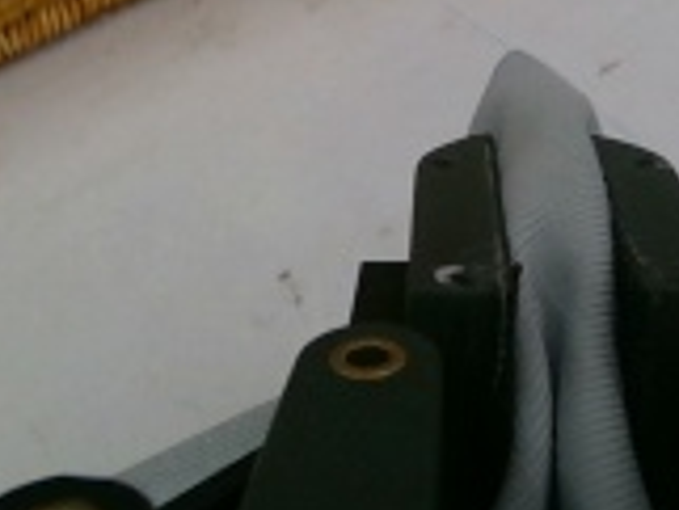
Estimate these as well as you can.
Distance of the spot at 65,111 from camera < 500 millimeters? yes
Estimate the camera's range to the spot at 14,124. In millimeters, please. 264 millimeters
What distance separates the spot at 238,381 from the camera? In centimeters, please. 18.0 centimeters
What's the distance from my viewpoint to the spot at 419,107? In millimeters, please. 217 millimeters
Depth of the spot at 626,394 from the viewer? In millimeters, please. 83 millimeters
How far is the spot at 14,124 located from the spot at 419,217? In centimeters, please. 20.1 centimeters
